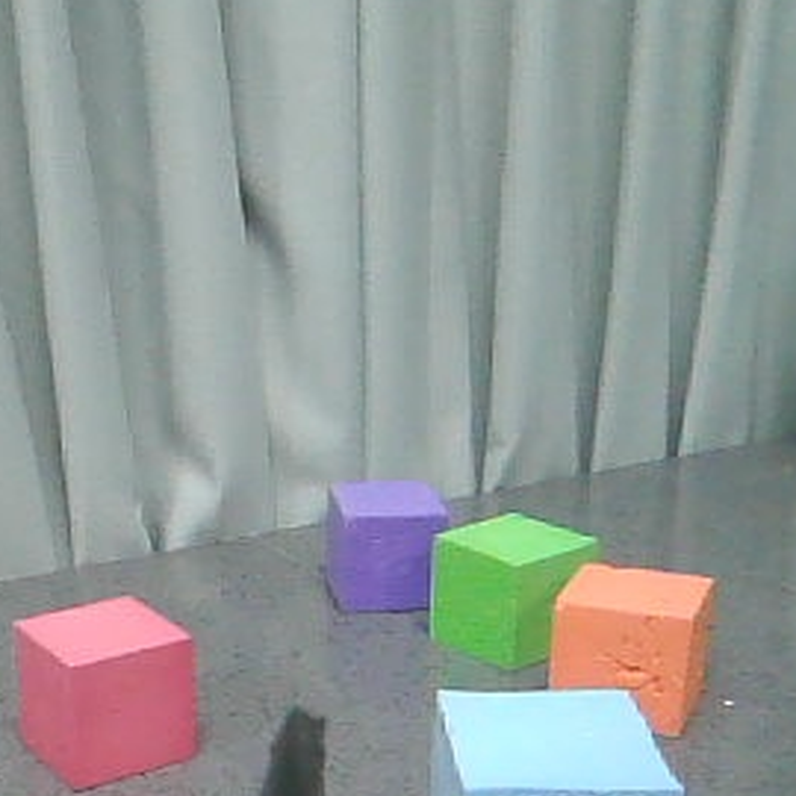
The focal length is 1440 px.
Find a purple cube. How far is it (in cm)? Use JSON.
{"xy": [384, 523], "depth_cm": 80.0}
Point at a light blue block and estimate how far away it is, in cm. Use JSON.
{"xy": [552, 785], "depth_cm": 38.9}
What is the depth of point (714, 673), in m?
0.741
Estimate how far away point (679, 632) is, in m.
0.658
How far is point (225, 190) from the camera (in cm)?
86.4
